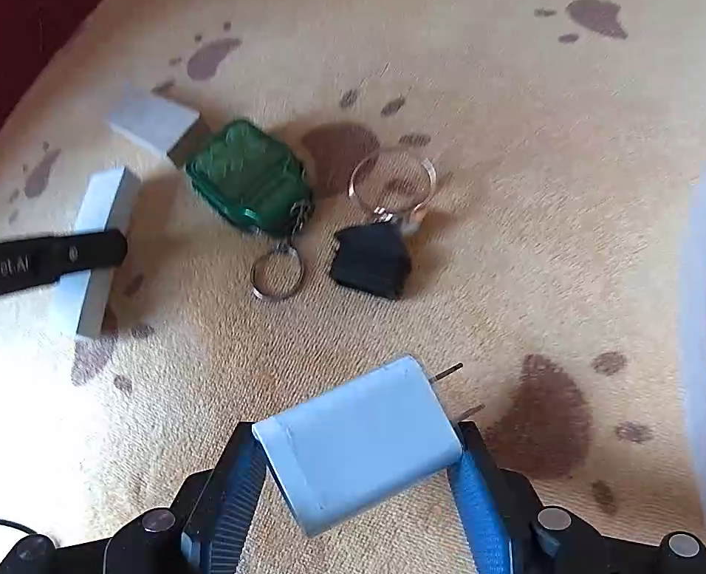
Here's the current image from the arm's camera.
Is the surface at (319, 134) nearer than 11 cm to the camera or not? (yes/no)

no

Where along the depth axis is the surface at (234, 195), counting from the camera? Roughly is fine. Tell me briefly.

19 cm from the camera.

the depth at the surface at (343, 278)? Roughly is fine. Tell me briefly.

17 cm or so.

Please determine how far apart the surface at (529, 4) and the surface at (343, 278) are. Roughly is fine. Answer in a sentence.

That's roughly 21 cm.

